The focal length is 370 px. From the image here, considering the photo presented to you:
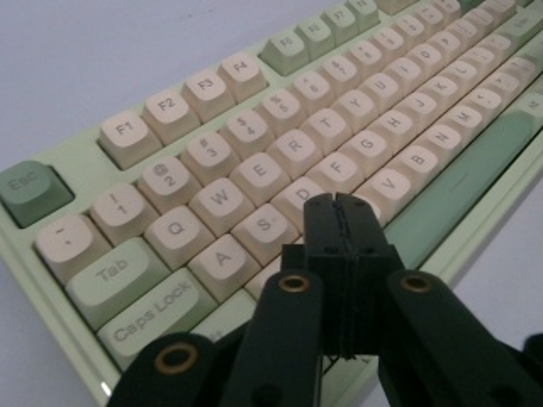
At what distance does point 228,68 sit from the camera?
163 mm

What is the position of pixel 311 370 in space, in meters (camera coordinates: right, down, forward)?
(0.006, 0.023, 0.050)

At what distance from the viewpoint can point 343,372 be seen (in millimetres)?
102

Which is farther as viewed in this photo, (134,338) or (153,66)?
(153,66)

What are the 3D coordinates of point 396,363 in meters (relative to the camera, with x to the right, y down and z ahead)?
(0.023, 0.030, 0.066)

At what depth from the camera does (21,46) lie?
9.18 inches

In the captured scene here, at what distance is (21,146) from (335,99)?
0.155 meters

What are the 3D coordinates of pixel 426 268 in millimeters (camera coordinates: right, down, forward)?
(55, 23, 127)

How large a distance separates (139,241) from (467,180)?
12.5cm

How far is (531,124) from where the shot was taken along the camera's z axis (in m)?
0.163

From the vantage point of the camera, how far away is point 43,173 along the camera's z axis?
0.131 m

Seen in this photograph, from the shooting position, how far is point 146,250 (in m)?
0.124

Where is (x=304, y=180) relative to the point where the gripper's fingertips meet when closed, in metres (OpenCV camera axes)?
(-0.004, -0.016, 0.029)

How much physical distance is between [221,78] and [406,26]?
4.15 inches

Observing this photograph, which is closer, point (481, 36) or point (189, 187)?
point (189, 187)

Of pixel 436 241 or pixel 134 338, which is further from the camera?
pixel 436 241

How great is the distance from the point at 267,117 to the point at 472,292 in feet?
0.365

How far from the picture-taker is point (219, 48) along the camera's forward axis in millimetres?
235

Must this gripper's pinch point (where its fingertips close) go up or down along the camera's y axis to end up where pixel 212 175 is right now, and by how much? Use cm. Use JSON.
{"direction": "up", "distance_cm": 1.8}

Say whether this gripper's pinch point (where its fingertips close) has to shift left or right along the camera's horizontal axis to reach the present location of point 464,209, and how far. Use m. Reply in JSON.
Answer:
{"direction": "right", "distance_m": 0.057}

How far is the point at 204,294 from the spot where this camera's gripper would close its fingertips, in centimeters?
4.4

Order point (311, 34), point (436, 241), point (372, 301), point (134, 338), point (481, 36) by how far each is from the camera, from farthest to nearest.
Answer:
1. point (481, 36)
2. point (311, 34)
3. point (436, 241)
4. point (134, 338)
5. point (372, 301)

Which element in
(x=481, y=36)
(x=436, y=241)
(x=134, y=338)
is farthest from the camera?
(x=481, y=36)

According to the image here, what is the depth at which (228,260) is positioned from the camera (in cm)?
12.2

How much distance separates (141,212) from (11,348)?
0.069 meters

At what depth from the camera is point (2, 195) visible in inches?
5.00

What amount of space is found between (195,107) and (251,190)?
0.153ft
